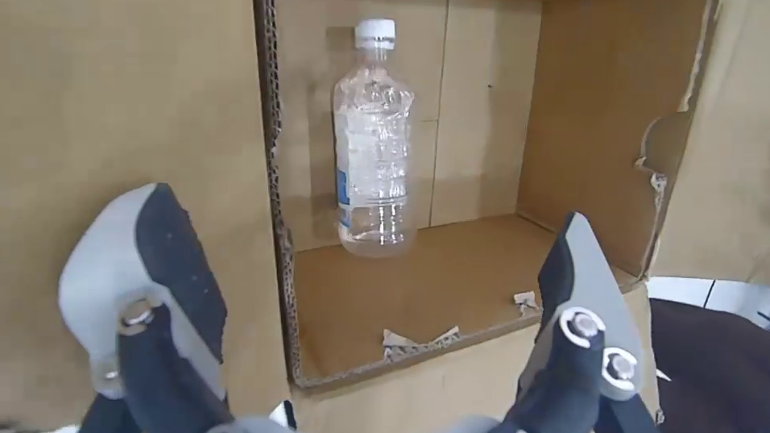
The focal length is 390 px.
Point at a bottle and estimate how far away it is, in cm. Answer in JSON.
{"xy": [371, 101], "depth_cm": 28.2}
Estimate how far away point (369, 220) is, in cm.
30.9
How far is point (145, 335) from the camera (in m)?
0.076
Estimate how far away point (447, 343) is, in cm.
24.4
